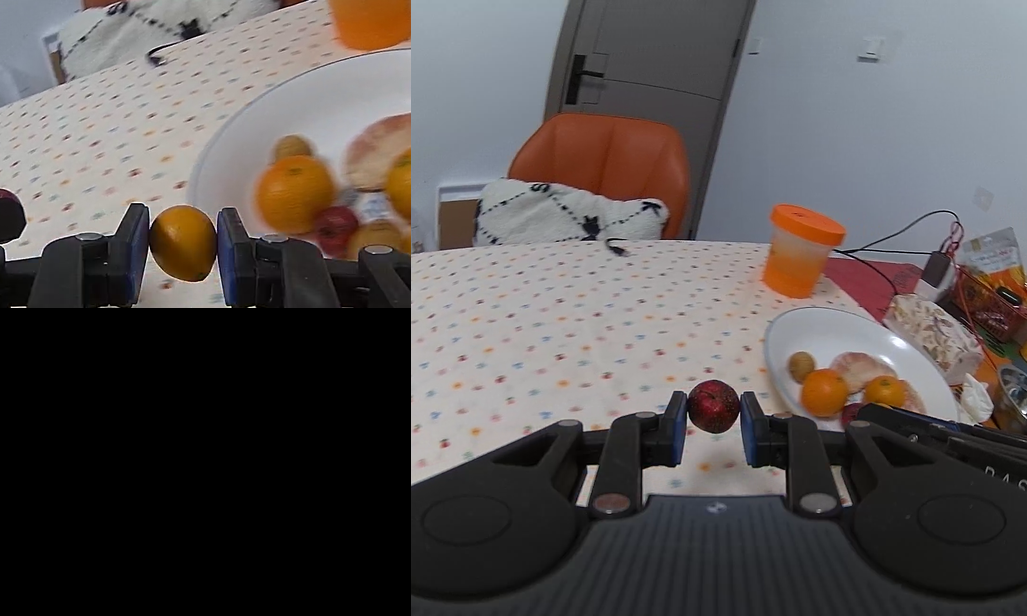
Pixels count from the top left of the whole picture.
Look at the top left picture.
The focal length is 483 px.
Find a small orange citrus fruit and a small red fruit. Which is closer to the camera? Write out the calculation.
Small orange citrus fruit: at (181, 242), depth ≈ 12.5 cm
Small red fruit: at (335, 226), depth ≈ 21.1 cm
Comparison: 12.5 < 21.1
Closer: small orange citrus fruit
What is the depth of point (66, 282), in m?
0.08
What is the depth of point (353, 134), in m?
0.29
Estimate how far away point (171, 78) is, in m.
0.49
